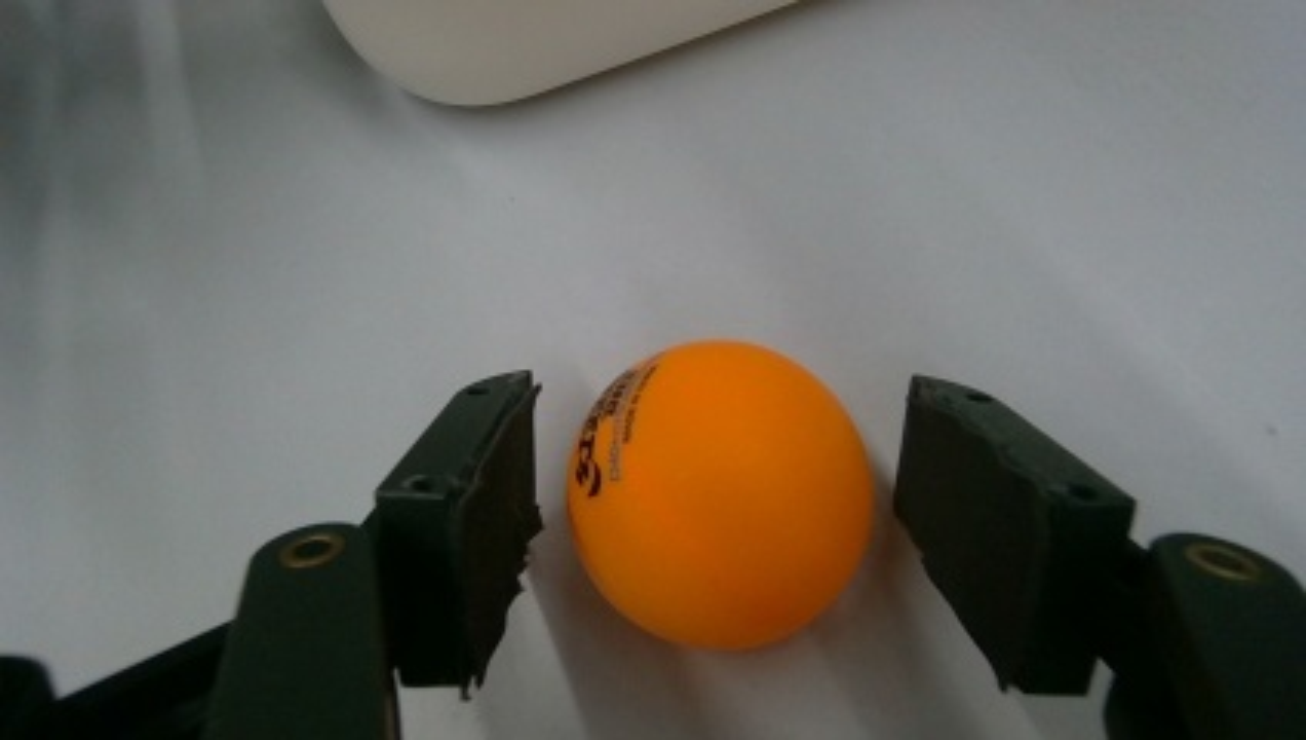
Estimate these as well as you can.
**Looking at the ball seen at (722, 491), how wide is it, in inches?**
1.5 inches

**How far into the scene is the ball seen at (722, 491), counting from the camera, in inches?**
2.9 inches

